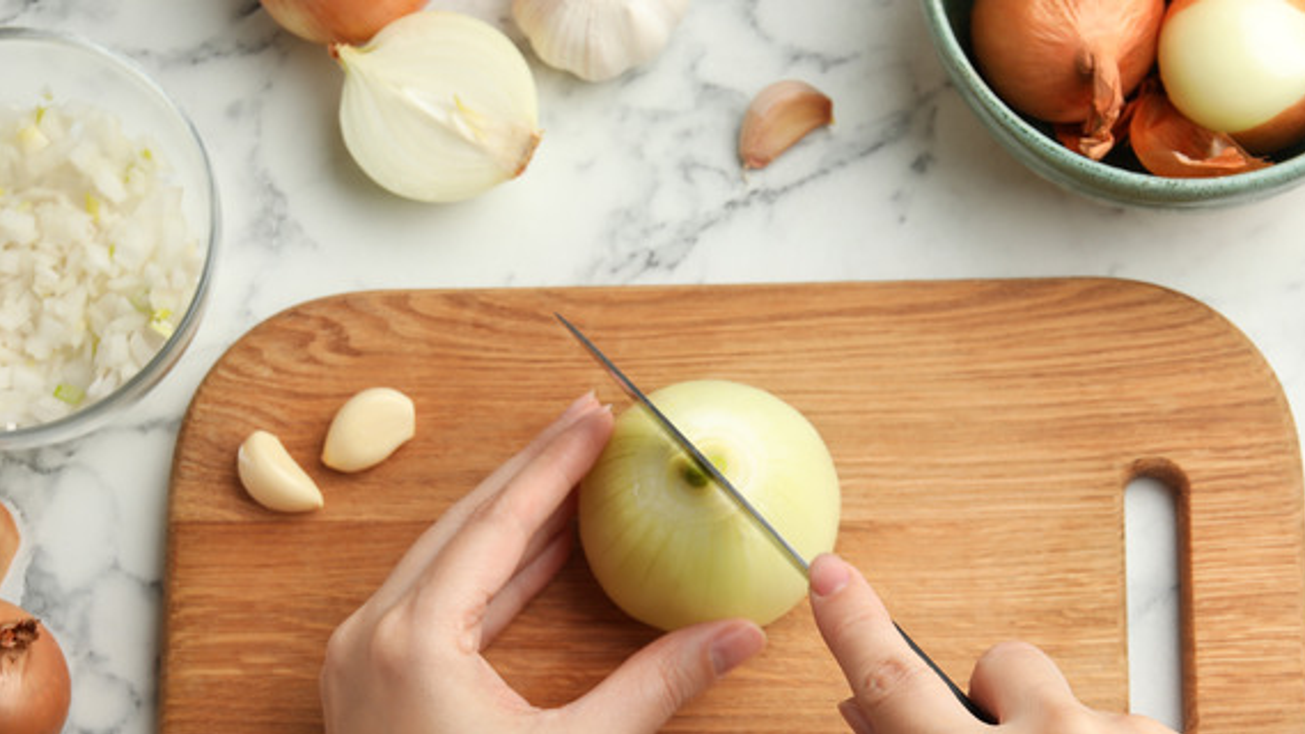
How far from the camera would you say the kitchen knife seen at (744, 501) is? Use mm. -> 671
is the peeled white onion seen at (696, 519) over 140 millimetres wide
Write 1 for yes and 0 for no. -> 0
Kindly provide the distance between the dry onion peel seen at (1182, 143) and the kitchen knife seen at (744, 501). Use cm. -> 19.9
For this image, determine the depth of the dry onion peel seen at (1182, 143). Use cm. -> 73.1
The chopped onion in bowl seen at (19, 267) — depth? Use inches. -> 29.5
